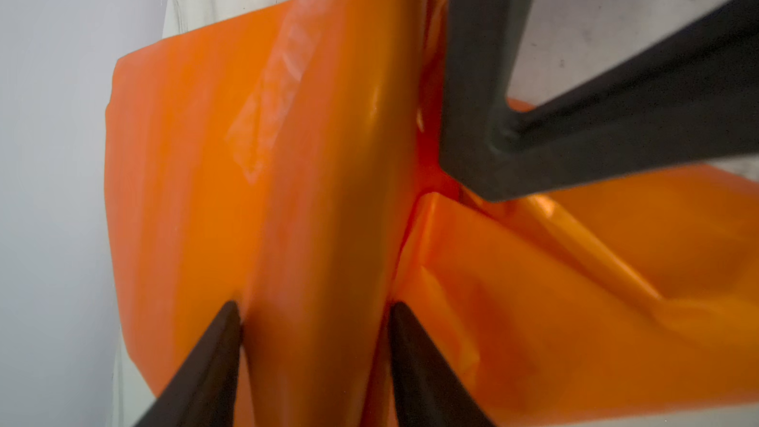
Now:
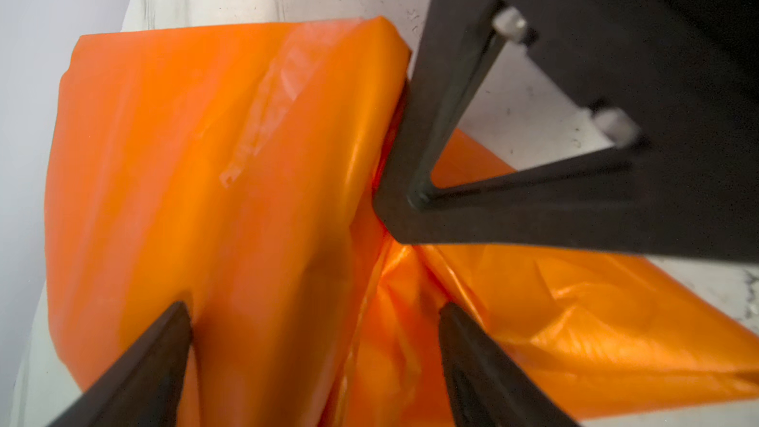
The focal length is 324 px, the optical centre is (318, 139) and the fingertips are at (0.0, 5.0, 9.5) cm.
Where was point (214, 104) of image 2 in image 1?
[229, 99]
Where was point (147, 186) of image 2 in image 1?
[178, 190]
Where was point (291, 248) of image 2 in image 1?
[314, 238]
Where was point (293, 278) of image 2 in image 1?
[318, 270]
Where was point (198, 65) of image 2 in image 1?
[212, 62]
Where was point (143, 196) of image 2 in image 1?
[176, 200]
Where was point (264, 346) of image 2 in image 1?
[303, 344]
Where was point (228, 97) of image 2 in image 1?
[242, 90]
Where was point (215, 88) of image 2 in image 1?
[229, 82]
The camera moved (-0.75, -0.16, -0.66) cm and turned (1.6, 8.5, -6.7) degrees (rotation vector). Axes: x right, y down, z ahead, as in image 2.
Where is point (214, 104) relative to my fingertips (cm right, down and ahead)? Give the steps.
Match in image 1: (229, 99)
Lens distortion: small
Without the rotation = (229, 99) rotated by (-1.6, -8.5, 6.7) degrees = (180, 93)
Parallax in x = 180 − 214 = -34 px
Pixels from centre = 180 − 318 = -138 px
Depth = (focal length × move right − pixels from centre × move ahead) ÷ parallax = (324 × (-0.75) − (-138) × (-0.66)) ÷ (-34) = (-243 − 91.08) ÷ (-34) = -334.08 ÷ (-34) = 9.8 cm
Right of the camera = (x − centre x) × depth ÷ focal length = (214 − 318) × 9.8 ÷ 324 = -3.1 cm
Down from the camera = (y − centre y) × depth ÷ focal length = (104 − 139) × 9.8 ÷ 324 = -1.1 cm
From the fingertips = (right, down, depth) − fingertips = (-3.1, -1.1, 9.8) − (0.0, 5.0, 9.5) = (-3.1, -6.1, 0.3) cm
Would the fingertips close on that exact spot? no
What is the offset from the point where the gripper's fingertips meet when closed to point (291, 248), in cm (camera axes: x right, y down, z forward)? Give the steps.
Match in image 1: (314, 238)
Lens distortion: small
Without the rotation = (314, 238) rotated by (-1.6, -8.5, 6.7) degrees = (253, 246)
Parallax in x = 253 − 291 = -38 px
Pixels from centre = 253 − 318 = -65 px
Depth = (focal length × move right − pixels from centre × move ahead) ÷ parallax = (324 × (-0.75) − (-65) × (-0.66)) ÷ (-38) = (-243 − 42.9) ÷ (-38) = -285.9 ÷ (-38) = 7.5 cm
Right of the camera = (x − centre x) × depth ÷ focal length = (291 − 318) × 7.5 ÷ 324 = -0.6 cm
Down from the camera = (y − centre y) × depth ÷ focal length = (248 − 139) × 7.5 ÷ 324 = 2.5 cm
From the fingertips = (right, down, depth) − fingertips = (-0.6, 2.5, 7.5) − (0.0, 5.0, 9.5) = (-0.6, -2.5, -2.0) cm
Would the fingertips close on that exact spot? no
